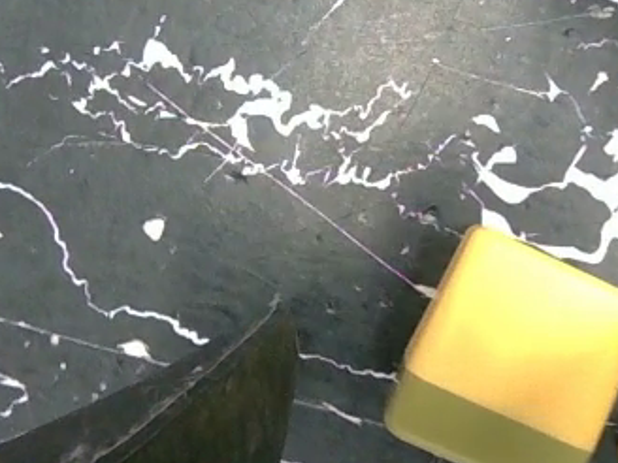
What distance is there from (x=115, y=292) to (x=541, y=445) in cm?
9.7

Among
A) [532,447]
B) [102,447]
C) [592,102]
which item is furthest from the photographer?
[592,102]

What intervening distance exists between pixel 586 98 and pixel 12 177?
125 mm

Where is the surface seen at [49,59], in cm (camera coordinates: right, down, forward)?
(-5.3, -3.7, 18.8)

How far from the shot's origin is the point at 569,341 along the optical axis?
151mm

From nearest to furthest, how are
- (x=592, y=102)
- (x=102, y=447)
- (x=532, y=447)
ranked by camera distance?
(x=102, y=447), (x=532, y=447), (x=592, y=102)

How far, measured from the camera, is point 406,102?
0.586 ft

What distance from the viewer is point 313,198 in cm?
18.3

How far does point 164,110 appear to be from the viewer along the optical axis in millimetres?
186

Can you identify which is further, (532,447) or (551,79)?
(551,79)

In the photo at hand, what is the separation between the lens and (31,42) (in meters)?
0.19

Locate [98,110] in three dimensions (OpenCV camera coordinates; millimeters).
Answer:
(-43, -26, 188)

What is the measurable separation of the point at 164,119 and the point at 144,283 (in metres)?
0.04

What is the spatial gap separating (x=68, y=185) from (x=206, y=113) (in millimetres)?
33

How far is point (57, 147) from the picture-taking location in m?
0.19

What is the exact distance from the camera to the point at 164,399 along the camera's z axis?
0.362ft

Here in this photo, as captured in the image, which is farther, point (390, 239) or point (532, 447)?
point (390, 239)

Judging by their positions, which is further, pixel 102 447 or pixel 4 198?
pixel 4 198

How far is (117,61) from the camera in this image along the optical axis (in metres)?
0.19

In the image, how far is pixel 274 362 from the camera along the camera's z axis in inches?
5.57

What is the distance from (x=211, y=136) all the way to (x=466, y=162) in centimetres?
5.5

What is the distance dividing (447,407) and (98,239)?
3.34 inches

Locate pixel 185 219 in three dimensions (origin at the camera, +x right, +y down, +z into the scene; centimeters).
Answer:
(-2.5, -0.3, 18.7)
